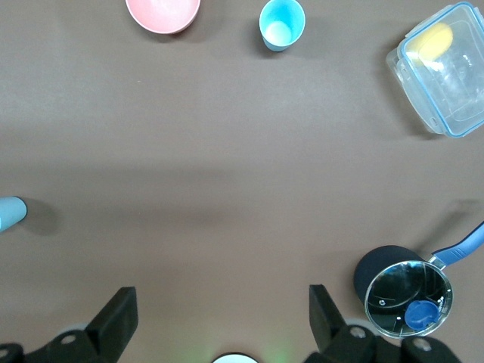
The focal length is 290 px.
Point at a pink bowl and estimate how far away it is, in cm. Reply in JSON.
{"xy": [162, 17], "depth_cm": 54.9}
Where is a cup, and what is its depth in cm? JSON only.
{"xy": [12, 206], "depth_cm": 59.9}
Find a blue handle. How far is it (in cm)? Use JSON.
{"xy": [449, 255], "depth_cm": 55.5}
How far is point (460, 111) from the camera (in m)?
0.526
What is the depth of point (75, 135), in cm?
61.4
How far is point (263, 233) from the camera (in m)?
0.642
